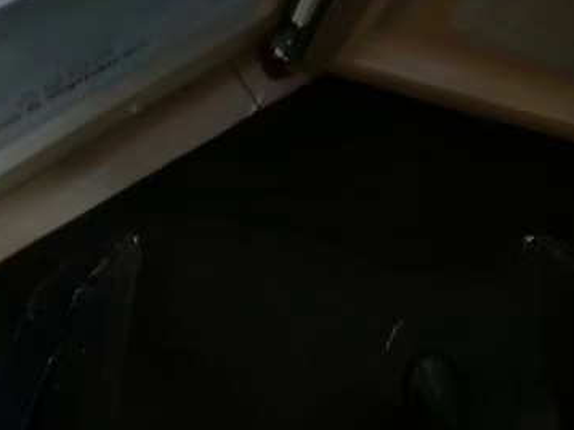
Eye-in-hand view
Question: Tell me whether the spot at (x=21, y=271) is closer to the camera than the spot at (x=21, y=408). (yes/no)
Answer: no

Question: Range to the spot at (x=332, y=26)?
Answer: 61.2 cm

Question: Measure how far the spot at (x=15, y=162) and the spot at (x=143, y=230) are from each other.
Answer: 14.5 cm

Question: Find the depth of the spot at (x=15, y=162).
Answer: 59.5 cm

Question: distance from camera to the spot at (x=101, y=304)?
Answer: 8.9 cm

Question: What's the range from the camera to the spot at (x=66, y=84)?
Answer: 57.4 cm

Question: Is it more than 50 cm from the camera to the spot at (x=143, y=230)? (yes/no)
Answer: yes

